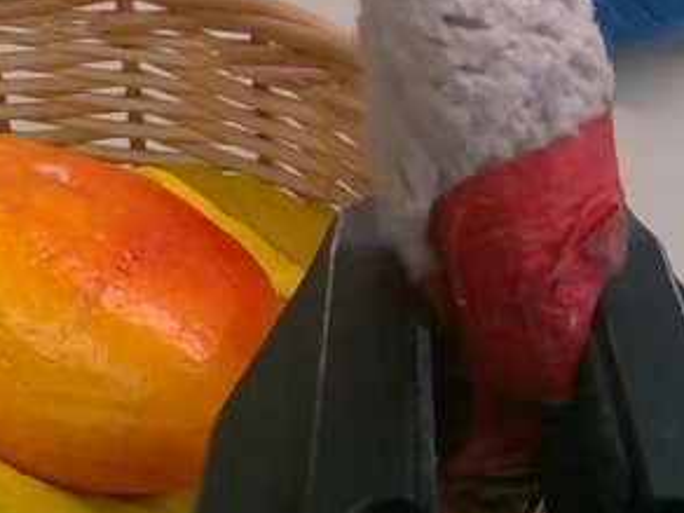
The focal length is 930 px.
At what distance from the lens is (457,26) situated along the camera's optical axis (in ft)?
0.198

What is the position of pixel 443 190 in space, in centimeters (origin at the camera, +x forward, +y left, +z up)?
(6.4, -0.7, 0.5)

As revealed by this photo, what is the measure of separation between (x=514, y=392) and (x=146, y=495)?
0.107 metres

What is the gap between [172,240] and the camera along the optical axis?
16.5 centimetres

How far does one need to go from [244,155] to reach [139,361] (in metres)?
0.092

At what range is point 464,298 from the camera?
66mm

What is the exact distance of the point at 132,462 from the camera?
15.4cm

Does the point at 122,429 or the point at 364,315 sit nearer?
the point at 364,315

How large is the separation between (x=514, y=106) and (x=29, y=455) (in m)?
0.115

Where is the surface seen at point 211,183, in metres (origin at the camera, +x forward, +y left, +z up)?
(0.234, 0.032, 0.019)

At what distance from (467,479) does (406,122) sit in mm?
29

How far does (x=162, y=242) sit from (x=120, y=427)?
0.104ft

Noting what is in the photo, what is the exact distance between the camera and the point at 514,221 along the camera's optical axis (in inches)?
2.47

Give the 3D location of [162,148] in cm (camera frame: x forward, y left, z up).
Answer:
(23.1, 4.4, 2.7)

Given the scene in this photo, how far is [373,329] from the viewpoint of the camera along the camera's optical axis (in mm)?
64

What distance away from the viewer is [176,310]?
157 millimetres

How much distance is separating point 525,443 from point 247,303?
0.097 m

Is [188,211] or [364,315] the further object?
[188,211]

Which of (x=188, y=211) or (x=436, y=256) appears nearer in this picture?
(x=436, y=256)

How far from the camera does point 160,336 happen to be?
0.153 metres

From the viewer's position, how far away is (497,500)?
0.079 meters
